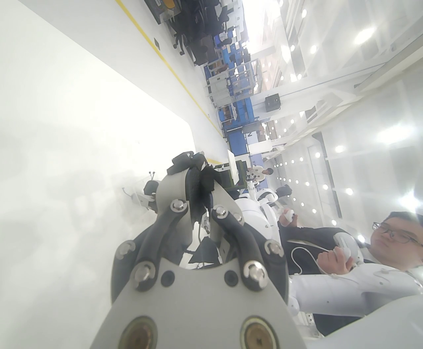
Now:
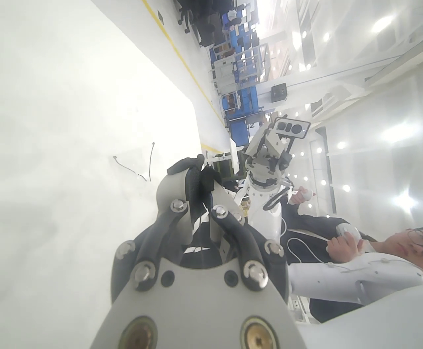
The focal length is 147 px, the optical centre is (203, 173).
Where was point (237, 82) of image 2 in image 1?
[232, 95]
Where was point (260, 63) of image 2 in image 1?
[253, 76]
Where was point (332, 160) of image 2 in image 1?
[332, 164]
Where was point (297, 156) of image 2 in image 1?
[297, 162]
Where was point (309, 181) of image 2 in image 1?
[310, 186]
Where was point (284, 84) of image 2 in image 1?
[277, 94]
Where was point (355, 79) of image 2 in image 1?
[345, 85]
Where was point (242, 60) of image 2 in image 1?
[235, 75]
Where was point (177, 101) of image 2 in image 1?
[174, 126]
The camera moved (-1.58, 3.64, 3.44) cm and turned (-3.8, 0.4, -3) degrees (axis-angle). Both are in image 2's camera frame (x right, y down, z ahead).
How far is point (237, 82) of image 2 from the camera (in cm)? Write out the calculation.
Match in image 1: (232, 95)
Lens distortion: small
Without the rotation = (232, 95) rotated by (3.8, -0.4, 3) degrees = (236, 84)
Shift in y = 84 - 82 = 2 px, too small to triangulate
Depth by eye: about 506.6 cm
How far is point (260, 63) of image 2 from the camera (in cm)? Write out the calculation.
Match in image 1: (253, 76)
Lens distortion: small
Without the rotation = (253, 76) rotated by (3.8, -0.4, 3) degrees = (260, 65)
Shift in y = 65 - 63 = 2 px, too small to triangulate
Depth by eye: about 489.9 cm
